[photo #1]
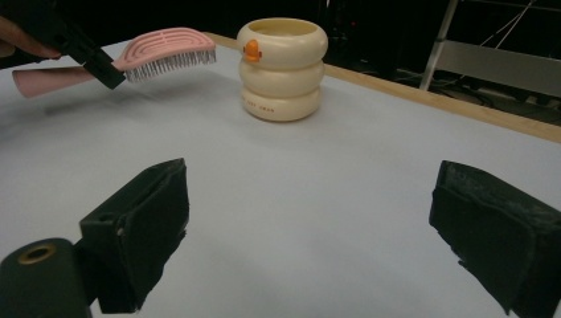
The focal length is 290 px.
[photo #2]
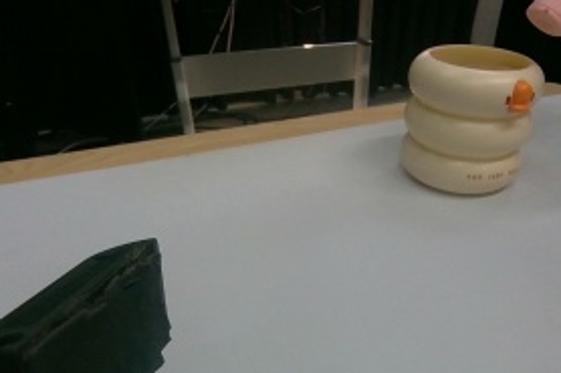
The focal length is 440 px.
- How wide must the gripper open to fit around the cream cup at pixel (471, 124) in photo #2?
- 0.098 m.
